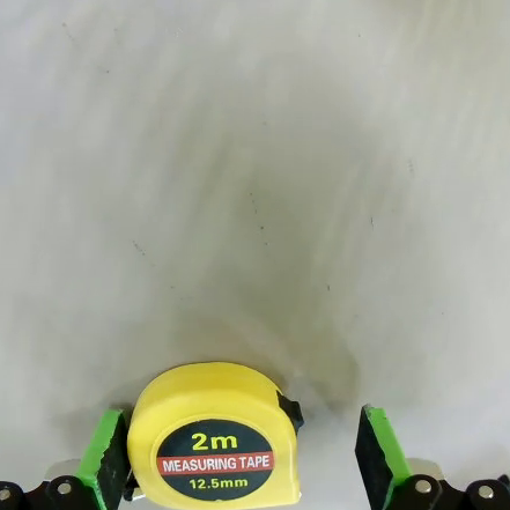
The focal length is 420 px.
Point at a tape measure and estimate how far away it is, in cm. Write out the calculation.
Location: (213, 427)
Opposite edges: (127, 437), (295, 437)
Size in pixels = 295 − 127 = 168 px
Actual size ≈ 5.5 cm
Depth = focal length × actual size ÷ size in pixels = 420 × 5.5 ÷ 168 = 13.8 cm
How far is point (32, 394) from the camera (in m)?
0.15
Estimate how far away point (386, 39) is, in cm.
10.4
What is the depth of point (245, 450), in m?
0.13
